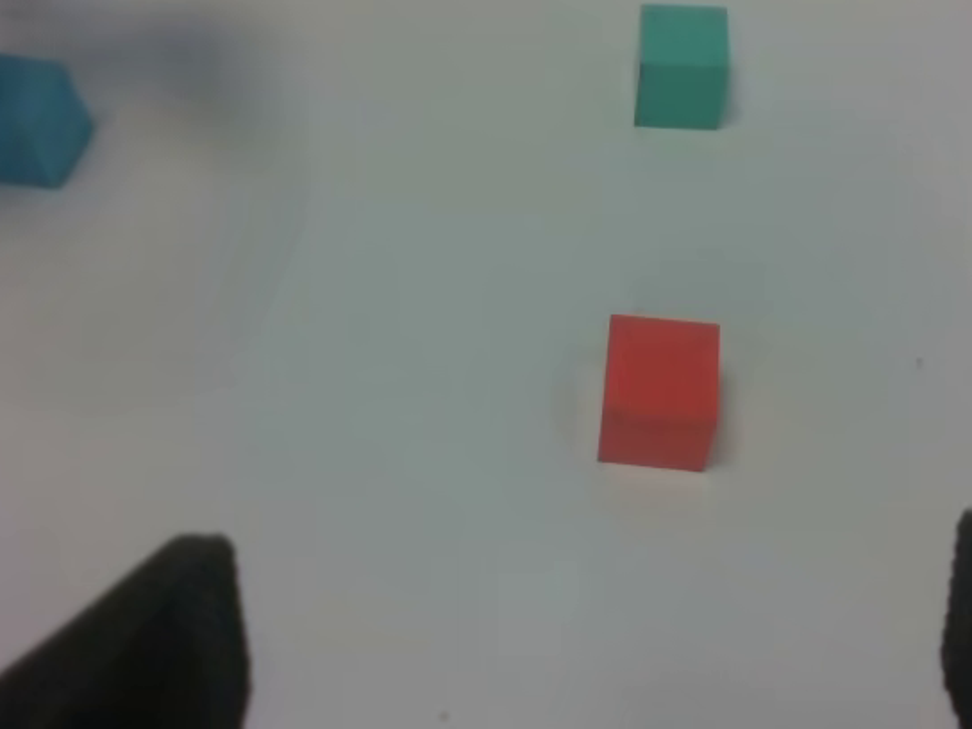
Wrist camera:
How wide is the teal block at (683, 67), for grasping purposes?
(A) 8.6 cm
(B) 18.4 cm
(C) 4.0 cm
C
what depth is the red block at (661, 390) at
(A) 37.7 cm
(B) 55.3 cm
A
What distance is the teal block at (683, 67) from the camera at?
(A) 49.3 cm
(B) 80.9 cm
A
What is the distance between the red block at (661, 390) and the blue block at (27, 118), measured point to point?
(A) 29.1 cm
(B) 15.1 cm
A
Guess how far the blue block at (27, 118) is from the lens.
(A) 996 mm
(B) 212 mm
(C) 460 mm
C
